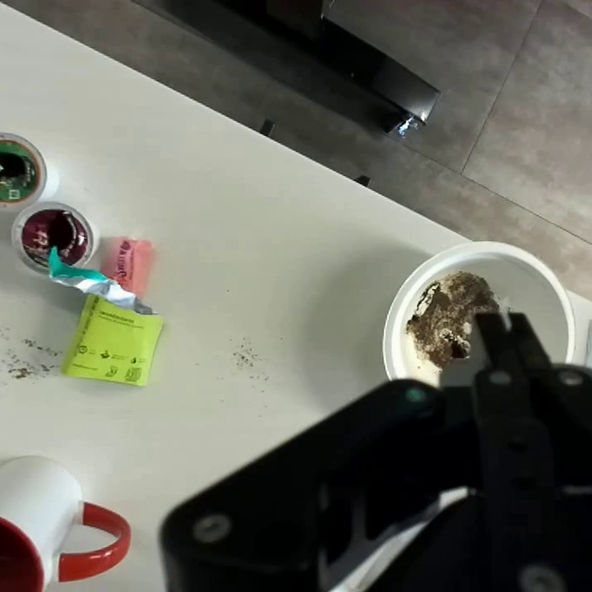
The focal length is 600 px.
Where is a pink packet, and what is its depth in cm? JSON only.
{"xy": [129, 256], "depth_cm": 44.6}
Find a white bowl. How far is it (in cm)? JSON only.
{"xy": [524, 282], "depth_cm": 48.4}
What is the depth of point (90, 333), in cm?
42.8
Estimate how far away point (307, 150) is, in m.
1.32
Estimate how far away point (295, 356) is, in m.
0.49
